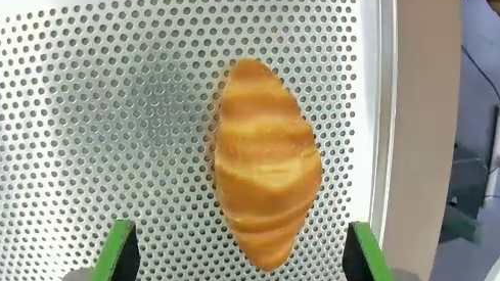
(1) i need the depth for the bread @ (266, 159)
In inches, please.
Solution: 8.2 inches
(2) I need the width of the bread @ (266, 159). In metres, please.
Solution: 0.066 metres
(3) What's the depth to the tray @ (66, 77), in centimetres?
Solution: 21.6 centimetres
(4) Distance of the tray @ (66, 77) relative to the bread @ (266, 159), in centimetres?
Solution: 13.5 centimetres
